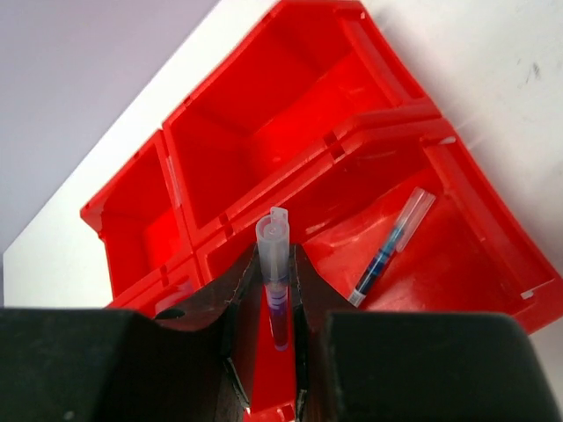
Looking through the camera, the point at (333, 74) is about 0.29 metres away.
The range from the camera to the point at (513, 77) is 0.22 metres.
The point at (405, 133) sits 0.19 metres from the camera.
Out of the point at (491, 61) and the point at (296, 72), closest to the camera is the point at (491, 61).
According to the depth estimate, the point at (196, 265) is 0.24 metres from the camera.
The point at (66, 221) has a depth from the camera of 0.54 metres.
